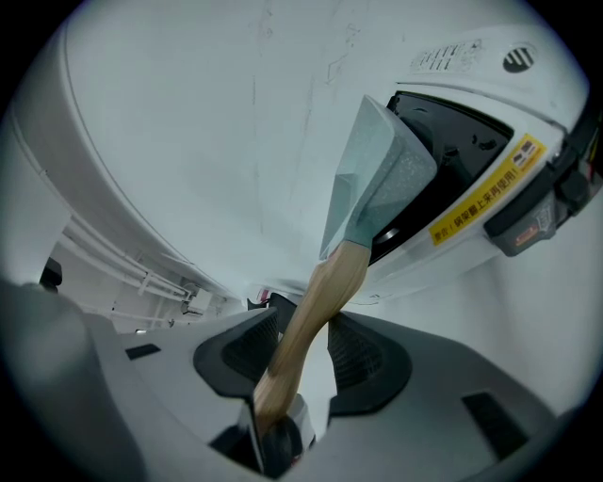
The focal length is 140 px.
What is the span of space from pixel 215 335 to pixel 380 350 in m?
0.081

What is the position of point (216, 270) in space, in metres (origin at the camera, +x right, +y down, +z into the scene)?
(-0.936, 0.323, 1.373)

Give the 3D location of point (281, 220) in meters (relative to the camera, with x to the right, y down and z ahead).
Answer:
(-0.079, -0.071, 0.500)

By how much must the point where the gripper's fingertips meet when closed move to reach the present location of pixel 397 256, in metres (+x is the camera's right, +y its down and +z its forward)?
(0.087, -0.040, 0.001)

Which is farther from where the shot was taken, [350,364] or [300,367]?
[300,367]

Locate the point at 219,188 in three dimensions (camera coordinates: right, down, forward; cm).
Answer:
(-27.8, -17.2, 41.4)

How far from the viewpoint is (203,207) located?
51.2 centimetres

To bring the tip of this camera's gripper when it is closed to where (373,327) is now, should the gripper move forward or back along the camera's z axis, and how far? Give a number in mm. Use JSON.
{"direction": "back", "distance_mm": 38}

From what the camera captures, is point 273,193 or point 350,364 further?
point 273,193

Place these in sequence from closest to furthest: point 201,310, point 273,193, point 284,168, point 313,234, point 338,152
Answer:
point 338,152, point 284,168, point 273,193, point 313,234, point 201,310

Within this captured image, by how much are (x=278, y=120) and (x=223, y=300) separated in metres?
4.471

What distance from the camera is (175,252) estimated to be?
1258mm

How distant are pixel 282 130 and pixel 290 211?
0.798ft

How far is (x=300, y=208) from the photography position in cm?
43.2

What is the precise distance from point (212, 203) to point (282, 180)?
0.321 meters

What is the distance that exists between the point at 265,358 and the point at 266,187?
15.35 inches

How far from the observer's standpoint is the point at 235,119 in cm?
23.0

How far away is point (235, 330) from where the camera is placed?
66 millimetres

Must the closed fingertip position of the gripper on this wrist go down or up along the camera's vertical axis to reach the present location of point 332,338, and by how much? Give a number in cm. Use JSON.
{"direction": "down", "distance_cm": 2.3}

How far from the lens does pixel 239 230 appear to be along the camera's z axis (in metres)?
0.603

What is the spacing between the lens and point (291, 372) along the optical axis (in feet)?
0.297

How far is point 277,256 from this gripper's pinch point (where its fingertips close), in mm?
658

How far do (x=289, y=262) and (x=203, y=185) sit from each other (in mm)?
555

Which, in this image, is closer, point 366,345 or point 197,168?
point 366,345

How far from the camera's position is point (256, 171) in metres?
0.343

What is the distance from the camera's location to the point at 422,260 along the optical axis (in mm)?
89

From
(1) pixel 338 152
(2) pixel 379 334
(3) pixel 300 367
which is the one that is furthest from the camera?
(1) pixel 338 152
